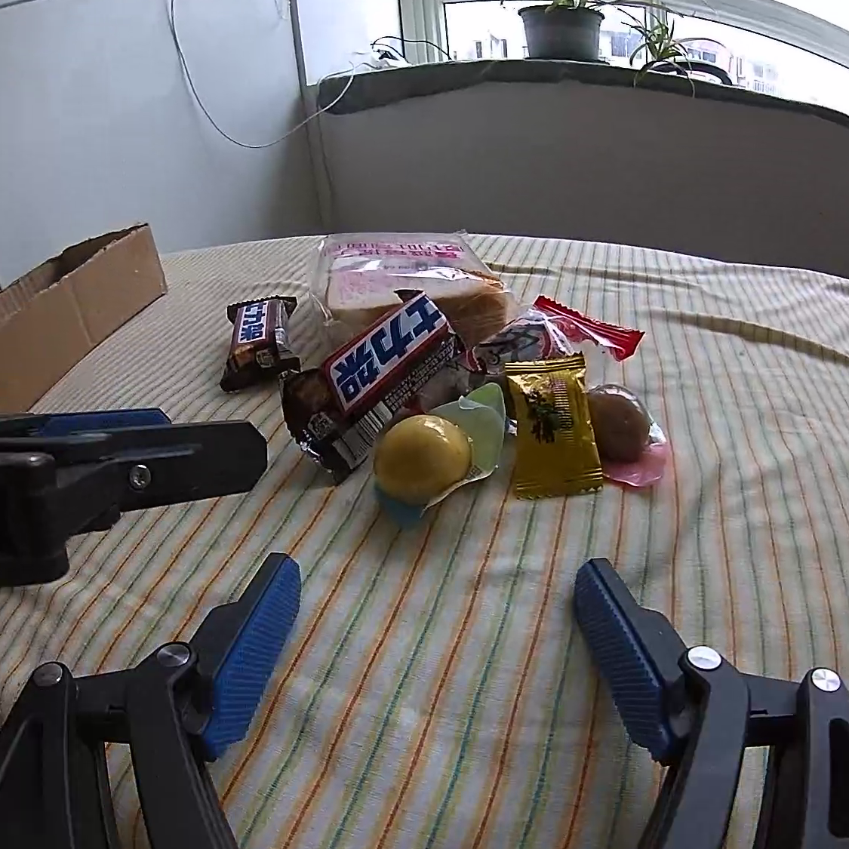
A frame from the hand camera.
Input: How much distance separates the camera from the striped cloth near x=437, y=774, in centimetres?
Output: 8.2 centimetres
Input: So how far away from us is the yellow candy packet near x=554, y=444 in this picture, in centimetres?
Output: 14.1 centimetres
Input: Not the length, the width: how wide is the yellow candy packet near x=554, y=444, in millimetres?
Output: 24 millimetres
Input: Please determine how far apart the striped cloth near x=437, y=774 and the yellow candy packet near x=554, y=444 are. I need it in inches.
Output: 3.9 inches
